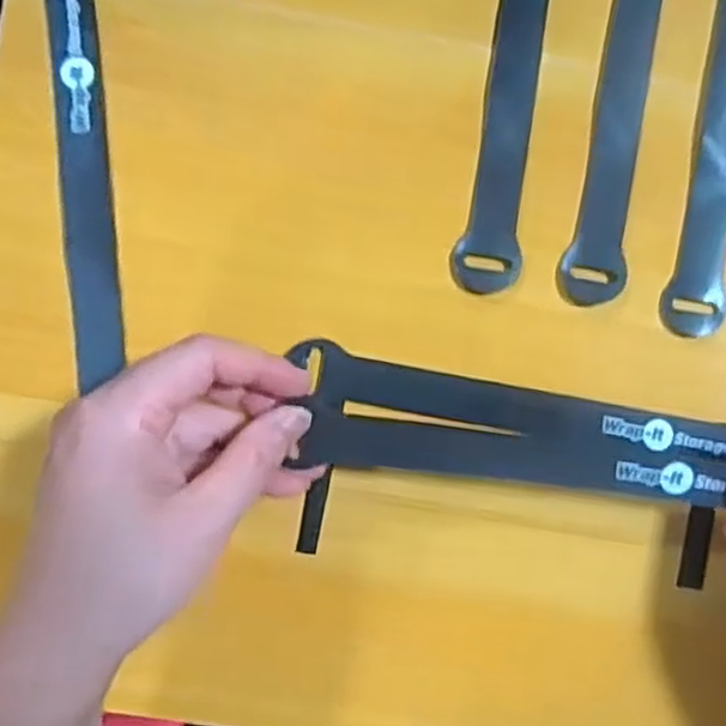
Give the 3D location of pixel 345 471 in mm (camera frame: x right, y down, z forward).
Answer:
(-5, 47, 338)

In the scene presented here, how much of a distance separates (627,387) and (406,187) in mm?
128

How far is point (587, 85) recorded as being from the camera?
13.51 inches

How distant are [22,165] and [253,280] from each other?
115 mm

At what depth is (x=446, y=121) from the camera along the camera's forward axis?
34.9 cm

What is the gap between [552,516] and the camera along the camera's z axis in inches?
12.97

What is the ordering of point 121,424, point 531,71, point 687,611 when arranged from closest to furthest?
point 121,424 < point 687,611 < point 531,71

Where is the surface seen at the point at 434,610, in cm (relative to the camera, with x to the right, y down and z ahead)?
(3.2, 10.8, 33.3)

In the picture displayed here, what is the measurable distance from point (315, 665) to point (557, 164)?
9.45 inches

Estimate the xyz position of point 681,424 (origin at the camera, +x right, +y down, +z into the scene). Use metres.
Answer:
(0.136, 0.027, 0.318)

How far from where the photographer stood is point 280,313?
1.143ft

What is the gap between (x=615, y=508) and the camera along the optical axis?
0.322 m

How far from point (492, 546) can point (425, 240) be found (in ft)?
0.444

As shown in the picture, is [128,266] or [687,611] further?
[128,266]

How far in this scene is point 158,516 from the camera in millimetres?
265

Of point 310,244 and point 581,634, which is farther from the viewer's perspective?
point 310,244

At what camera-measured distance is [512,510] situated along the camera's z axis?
13.13 inches

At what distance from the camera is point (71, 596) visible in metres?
0.259

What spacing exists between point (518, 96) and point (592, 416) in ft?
0.464

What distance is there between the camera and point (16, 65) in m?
0.380

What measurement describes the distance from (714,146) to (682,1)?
0.066 m

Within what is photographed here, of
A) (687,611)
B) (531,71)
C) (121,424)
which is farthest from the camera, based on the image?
(531,71)

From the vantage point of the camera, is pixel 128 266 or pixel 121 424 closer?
pixel 121 424
